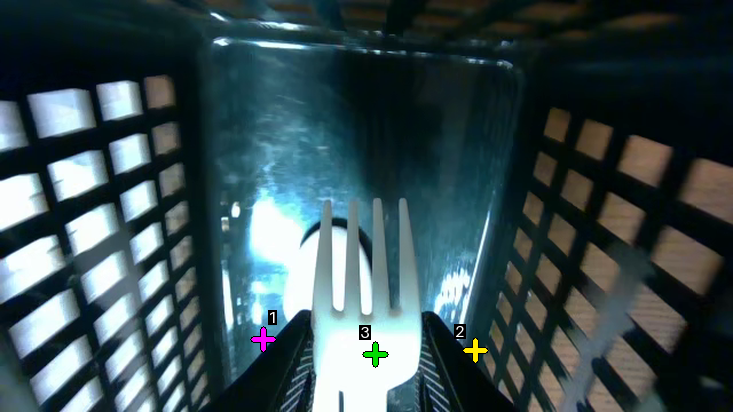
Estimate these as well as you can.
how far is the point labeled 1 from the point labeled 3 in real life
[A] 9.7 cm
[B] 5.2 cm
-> A
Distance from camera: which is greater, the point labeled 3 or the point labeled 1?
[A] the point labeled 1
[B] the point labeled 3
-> A
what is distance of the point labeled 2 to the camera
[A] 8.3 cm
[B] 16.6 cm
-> B
